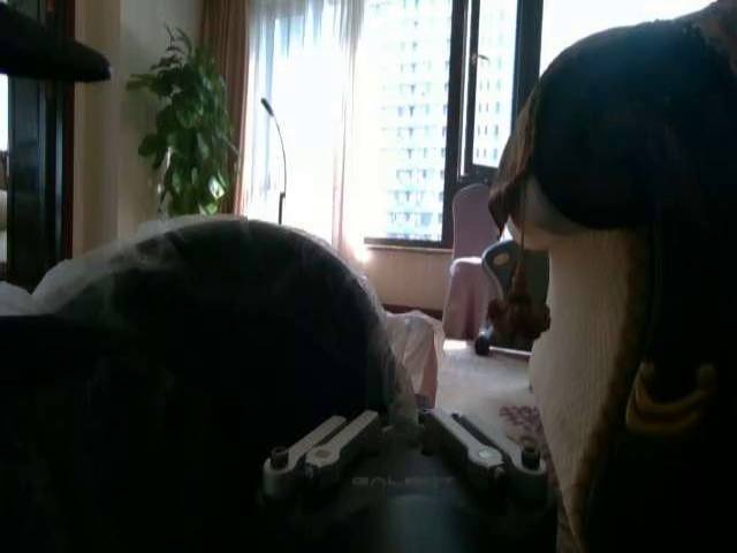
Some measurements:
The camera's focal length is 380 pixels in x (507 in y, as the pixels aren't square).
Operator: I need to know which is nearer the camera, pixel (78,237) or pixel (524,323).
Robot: pixel (524,323)
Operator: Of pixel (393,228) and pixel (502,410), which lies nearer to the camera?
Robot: pixel (502,410)
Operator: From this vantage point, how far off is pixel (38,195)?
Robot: approx. 3.02 m
